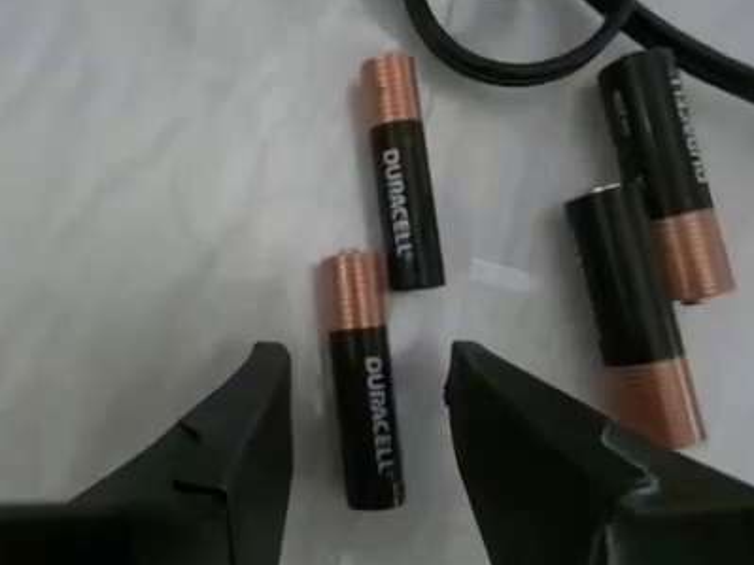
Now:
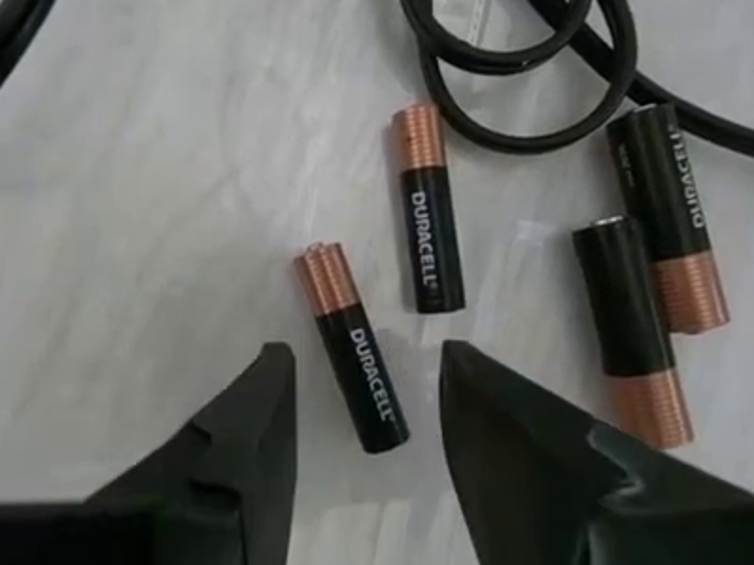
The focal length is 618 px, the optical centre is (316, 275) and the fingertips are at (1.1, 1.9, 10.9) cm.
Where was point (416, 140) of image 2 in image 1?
[388, 91]
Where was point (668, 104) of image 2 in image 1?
[666, 47]
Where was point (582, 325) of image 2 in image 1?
[578, 309]
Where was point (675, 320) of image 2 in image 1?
[676, 288]
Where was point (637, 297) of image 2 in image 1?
[640, 276]
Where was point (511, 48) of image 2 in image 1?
out of view
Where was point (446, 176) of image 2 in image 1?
[422, 131]
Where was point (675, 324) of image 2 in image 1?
[676, 292]
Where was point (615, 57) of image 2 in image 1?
out of view
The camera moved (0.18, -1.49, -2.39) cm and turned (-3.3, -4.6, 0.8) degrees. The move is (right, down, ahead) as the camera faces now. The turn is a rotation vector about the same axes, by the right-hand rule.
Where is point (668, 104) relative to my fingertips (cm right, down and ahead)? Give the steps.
Same point in image 1: (666, 47)
Lens distortion: small
Corrected for the turn = (666, 47) rotated by (3.3, 4.6, -0.8) degrees = (741, -13)
Disparity in y = -13 - 104 = -117 px
Pixels from centre = -13 - 275 = -288 px
Depth = (focal length · move down - pixels from centre · move ahead) / disparity = (618 · (-1.49) - (-288) · (-2.39)) / (-117) = (-920.82 - 688.32) / (-117) = -1609.14 / (-117) = 13.8 cm
Right of the camera ≈ 8.0 cm
Down from the camera ≈ -3.9 cm
From the fingertips = (right, down, depth) - fingertips = (8.0, -3.9, 13.8) - (1.1, 1.9, 10.9) = (6.9, -5.8, 2.9) cm
Would closing now pinch that exact spot? no
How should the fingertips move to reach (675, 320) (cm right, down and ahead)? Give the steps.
Same point in image 1: (676, 288)
Lens distortion: small
Corrected for the turn = (676, 288) rotated by (3.3, 4.6, -0.8) degrees = (746, 246)
Disparity in y = 246 - 320 = -74 px
Pixels from centre = 246 - 275 = -29 px
Depth = (focal length · move down - pixels from centre · move ahead) / disparity = (618 · (-1.49) - (-29) · (-2.39)) / (-74) = (-920.82 - 69.31) / (-74) = -990.13 / (-74) = 13.4 cm
Right of the camera = (x - centre x) · depth / focal length = (675 - 316) · 13.4 / 618 = 7.8 cm
Down from the camera = (y - centre y) · depth / focal length = (320 - 275) · 13.4 / 618 = 1.0 cm
From the fingertips = (right, down, depth) - fingertips = (7.8, 1.0, 13.4) - (1.1, 1.9, 10.9) = (6.7, -0.9, 2.5) cm
Would closing now pinch that exact spot? no
